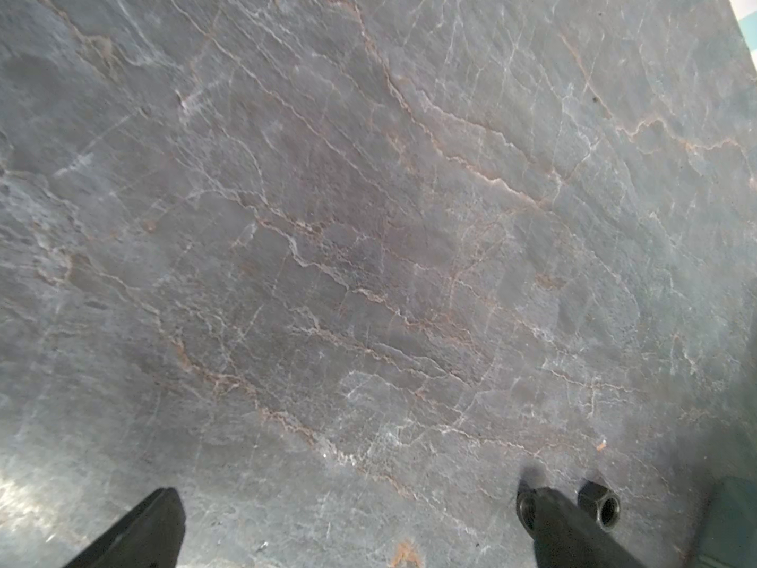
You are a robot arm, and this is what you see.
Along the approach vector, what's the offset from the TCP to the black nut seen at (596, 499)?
Roughly 6.9cm.
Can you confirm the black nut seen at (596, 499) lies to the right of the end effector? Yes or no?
Yes
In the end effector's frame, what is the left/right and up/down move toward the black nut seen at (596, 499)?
13.7cm to the right and 9.0cm down.
